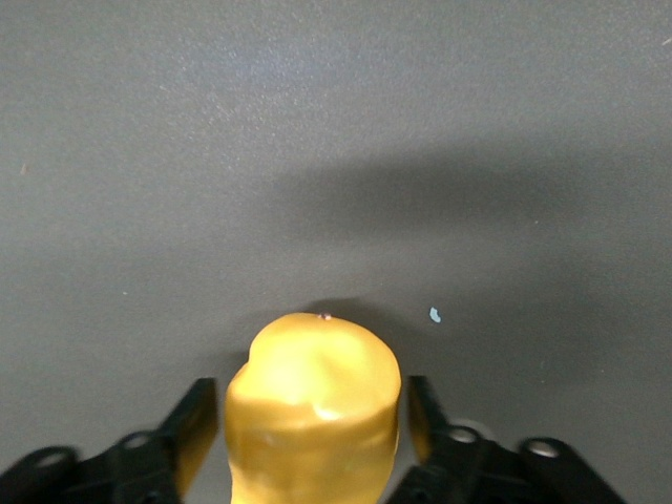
Determine whether the surface at (646, 248) or the surface at (150, 479) is closer to the camera. Answer in JSON.
=> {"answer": "surface at (150, 479)"}
Need to know if the surface at (544, 200) is further from the camera than the surface at (45, 432). Answer in JSON.
=> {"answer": false}
Which is the far one, the surface at (507, 485) or the surface at (299, 72)? Answer in JSON.
=> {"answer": "surface at (299, 72)"}
How far back from the lens is the spot at (315, 404)? Report lengths in centimeters. Answer in JSON.
=> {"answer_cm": 11.9}
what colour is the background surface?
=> The surface is grey.
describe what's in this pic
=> A glossy yellow, rounded object that looks like a fruit or vegetable sits between two black gripper fingers over a plain grey surface, with a tiny light blue speck nearby.
